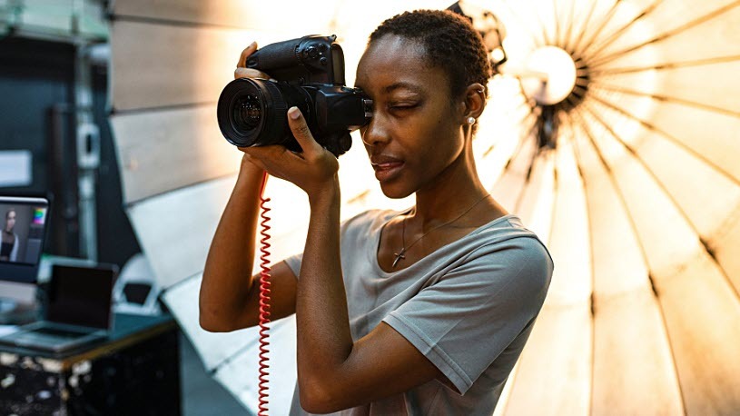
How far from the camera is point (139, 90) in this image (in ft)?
4.43

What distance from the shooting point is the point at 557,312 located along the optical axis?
3.92 feet

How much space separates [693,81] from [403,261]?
53 cm

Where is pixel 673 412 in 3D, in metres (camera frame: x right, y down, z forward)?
(0.51, 0.35, 1.10)

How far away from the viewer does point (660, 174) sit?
42.4 inches

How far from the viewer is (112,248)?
4969mm

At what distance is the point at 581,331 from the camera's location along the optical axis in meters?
1.18

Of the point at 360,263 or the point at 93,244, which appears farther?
the point at 93,244

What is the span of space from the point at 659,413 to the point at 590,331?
17cm

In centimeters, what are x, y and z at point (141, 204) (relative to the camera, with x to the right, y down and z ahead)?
(-48, -1, 136)

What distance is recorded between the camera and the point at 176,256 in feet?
4.48

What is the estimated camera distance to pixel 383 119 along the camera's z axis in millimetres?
906

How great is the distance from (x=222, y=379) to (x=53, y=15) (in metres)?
3.62

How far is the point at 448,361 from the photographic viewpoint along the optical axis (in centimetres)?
80

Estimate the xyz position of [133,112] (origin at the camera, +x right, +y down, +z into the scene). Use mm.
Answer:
(-491, -199, 1350)

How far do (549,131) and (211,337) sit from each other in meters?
0.78

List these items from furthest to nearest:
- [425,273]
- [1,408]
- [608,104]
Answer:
1. [1,408]
2. [608,104]
3. [425,273]

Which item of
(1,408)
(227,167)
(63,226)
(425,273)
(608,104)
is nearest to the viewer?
(425,273)

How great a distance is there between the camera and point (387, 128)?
2.96 feet

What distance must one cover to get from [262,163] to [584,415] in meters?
0.75

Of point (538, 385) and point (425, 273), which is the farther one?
point (538, 385)

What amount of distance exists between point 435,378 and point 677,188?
533 mm

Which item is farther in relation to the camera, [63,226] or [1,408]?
[63,226]
